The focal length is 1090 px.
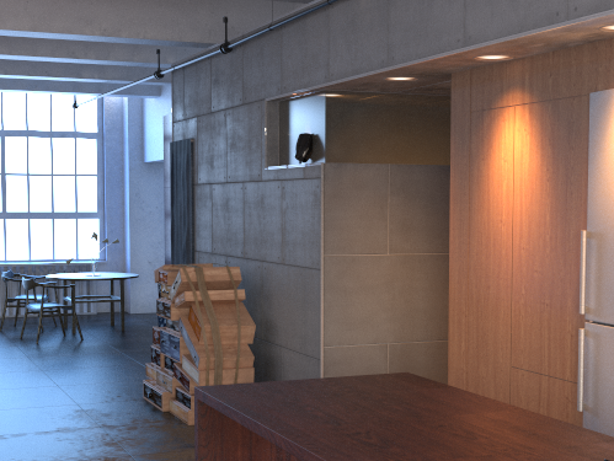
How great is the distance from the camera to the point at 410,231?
28.0 feet

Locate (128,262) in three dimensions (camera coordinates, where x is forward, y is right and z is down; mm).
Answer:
(18223, -2953, 538)

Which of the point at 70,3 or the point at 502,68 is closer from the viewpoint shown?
the point at 502,68

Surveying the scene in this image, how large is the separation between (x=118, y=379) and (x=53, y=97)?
8.00 m

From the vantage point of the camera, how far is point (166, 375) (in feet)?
31.7

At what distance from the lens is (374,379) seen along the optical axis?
5.40 m

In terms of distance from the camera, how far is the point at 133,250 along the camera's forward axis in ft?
59.6

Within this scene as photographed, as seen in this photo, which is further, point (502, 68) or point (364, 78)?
point (364, 78)

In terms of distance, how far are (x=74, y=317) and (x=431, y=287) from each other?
24.0 ft

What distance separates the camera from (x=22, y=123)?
18.0 m

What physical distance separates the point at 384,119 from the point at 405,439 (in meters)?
4.95

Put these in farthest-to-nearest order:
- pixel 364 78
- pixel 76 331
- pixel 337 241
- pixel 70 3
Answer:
1. pixel 76 331
2. pixel 70 3
3. pixel 337 241
4. pixel 364 78

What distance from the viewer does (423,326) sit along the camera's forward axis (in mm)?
8611

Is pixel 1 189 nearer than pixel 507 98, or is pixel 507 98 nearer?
pixel 507 98

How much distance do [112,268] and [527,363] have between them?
12770 mm

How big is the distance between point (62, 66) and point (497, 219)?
9.12 meters

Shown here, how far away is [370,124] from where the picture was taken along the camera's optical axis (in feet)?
28.3

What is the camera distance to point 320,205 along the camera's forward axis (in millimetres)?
8286

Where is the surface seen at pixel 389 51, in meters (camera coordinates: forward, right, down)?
(7.17, 0.54, -1.17)

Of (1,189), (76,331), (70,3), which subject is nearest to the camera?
(70,3)

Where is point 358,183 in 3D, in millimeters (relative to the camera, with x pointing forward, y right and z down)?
(8374, 397, -356)

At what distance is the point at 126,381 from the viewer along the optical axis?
36.8 ft

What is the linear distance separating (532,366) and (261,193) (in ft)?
12.2
